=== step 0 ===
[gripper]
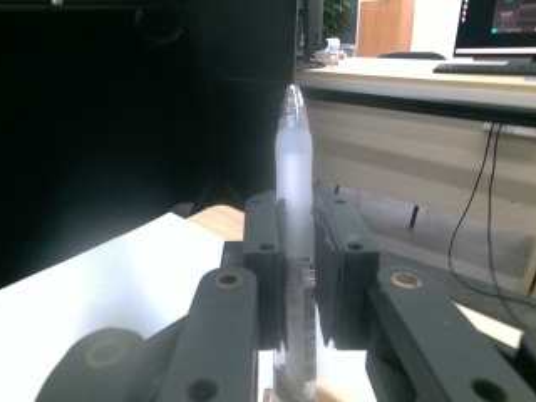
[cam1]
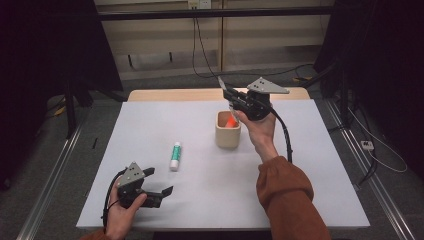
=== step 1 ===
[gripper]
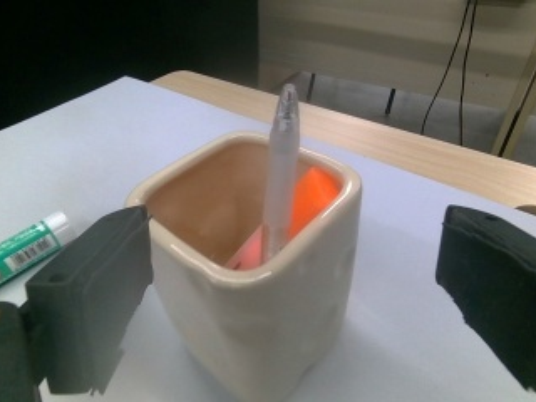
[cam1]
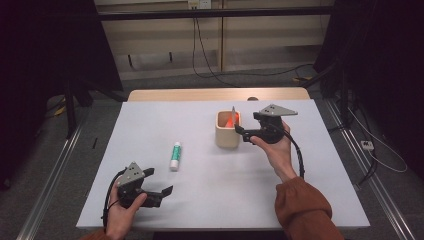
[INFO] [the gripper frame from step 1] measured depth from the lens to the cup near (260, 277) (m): 0.12
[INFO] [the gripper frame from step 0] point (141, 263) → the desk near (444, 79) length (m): 1.15
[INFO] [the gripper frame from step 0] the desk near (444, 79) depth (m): 1.20
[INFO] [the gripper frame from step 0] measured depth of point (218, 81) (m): 1.40
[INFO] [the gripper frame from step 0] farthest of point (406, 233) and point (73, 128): point (406, 233)
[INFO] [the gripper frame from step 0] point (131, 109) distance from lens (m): 1.27
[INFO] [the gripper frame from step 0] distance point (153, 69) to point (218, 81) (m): 0.24
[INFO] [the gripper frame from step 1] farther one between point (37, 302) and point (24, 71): point (24, 71)
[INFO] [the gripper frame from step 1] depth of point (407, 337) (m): 0.21
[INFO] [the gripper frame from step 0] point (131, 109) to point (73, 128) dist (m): 0.22
